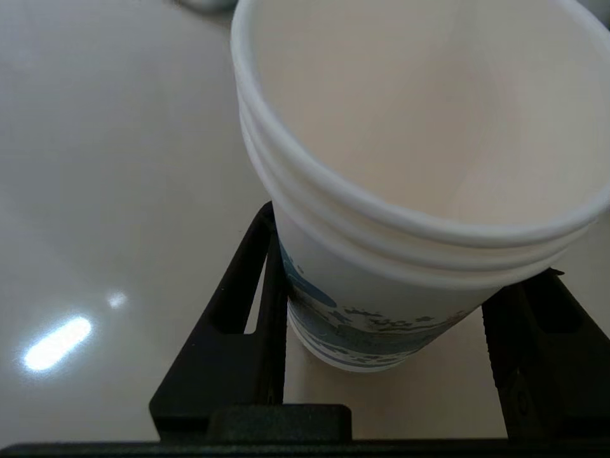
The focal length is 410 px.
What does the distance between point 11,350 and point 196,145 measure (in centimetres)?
11.9

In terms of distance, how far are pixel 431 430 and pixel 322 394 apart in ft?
0.139

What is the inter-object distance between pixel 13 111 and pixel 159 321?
5.66 inches

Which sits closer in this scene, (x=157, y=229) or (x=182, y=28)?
(x=157, y=229)

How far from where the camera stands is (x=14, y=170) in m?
0.199

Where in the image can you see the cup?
(440, 146)

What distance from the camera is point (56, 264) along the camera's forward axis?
0.564ft

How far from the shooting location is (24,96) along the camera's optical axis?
0.230m

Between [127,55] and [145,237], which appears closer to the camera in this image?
[145,237]

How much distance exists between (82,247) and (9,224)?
0.032m

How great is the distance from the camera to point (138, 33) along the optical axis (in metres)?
0.278

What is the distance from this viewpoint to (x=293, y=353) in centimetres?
16.3

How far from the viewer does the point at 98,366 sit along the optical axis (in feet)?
0.490

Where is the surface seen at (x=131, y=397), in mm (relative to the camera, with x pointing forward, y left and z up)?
(144, 57, -56)

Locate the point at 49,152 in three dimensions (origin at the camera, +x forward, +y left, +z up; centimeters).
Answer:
(20.7, 12.0, 3.6)

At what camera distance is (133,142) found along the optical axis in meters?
0.218

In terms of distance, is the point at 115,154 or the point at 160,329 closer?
the point at 160,329

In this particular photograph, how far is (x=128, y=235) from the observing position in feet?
0.602
